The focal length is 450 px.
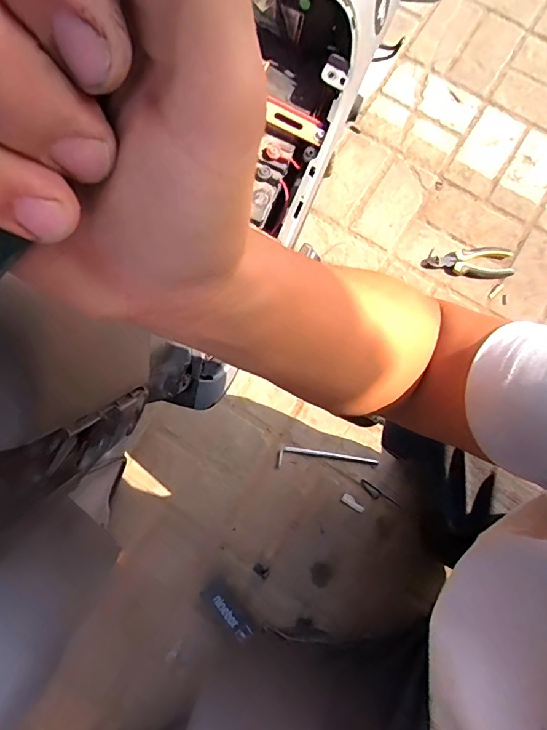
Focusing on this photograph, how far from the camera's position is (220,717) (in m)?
0.665

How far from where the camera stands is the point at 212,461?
0.778 metres

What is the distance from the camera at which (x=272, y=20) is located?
53.4 centimetres

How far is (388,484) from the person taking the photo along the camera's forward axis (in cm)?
75.0

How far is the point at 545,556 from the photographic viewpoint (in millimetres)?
244

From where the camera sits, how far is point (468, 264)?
80.4cm

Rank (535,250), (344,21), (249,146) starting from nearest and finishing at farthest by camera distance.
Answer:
(249,146), (344,21), (535,250)

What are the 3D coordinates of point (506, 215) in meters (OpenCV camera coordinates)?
(0.424, -0.272, 0.824)

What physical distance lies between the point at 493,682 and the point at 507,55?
1.074 metres

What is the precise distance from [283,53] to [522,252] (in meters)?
0.529

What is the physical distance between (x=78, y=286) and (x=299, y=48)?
57.1 cm

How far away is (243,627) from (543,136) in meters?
0.993

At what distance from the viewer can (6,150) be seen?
0.091m

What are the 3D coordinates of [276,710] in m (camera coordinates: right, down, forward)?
(0.004, 0.509, 0.668)

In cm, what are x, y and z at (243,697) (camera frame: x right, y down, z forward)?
(-4.5, 49.7, 67.8)

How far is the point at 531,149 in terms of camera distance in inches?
32.72

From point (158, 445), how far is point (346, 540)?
13.96 inches

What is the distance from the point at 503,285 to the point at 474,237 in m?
0.107

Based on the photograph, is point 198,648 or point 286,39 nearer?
point 286,39

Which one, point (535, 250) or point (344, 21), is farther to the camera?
point (535, 250)

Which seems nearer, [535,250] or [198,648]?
[198,648]

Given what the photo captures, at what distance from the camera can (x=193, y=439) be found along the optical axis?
0.785 meters

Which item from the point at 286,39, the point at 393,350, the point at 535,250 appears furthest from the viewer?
the point at 535,250
